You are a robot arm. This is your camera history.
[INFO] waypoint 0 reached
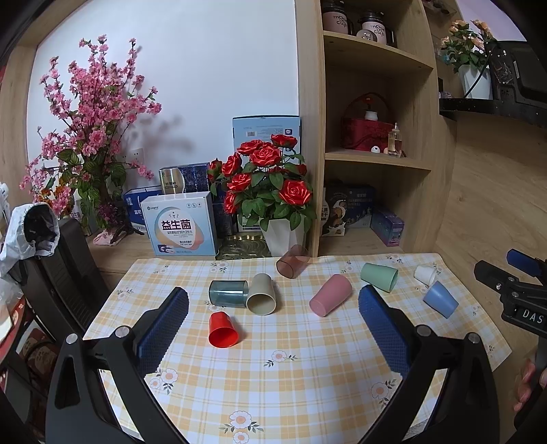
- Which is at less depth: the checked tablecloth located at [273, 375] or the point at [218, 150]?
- Measured from the camera, the closer of the checked tablecloth located at [273, 375] and the point at [218, 150] is the checked tablecloth located at [273, 375].
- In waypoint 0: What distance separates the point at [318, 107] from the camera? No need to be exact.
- The z-distance from the camera to the point at [318, 107] is 50 centimeters.
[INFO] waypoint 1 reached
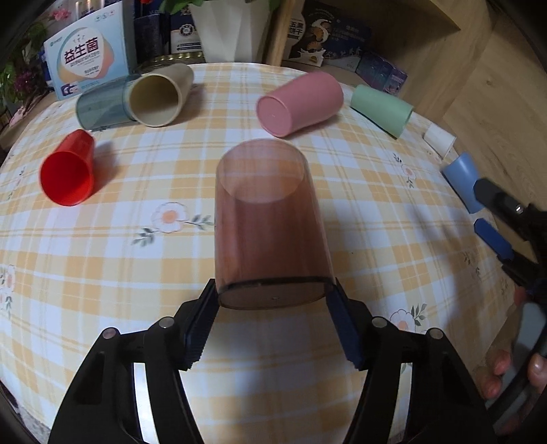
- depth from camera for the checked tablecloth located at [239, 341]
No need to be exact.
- From the lens, the checked tablecloth located at [239, 341] is about 13 centimeters away.
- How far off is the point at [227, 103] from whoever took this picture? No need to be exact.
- From the lens, the point at [227, 103] is about 26 centimeters away.
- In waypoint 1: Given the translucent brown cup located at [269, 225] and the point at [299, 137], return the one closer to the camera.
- Between the translucent brown cup located at [269, 225] and the point at [299, 137], the lens is nearest to the translucent brown cup located at [269, 225].
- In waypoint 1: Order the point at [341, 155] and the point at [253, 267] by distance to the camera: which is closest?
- Between the point at [253, 267] and the point at [341, 155], the nearer to the camera turns out to be the point at [253, 267].
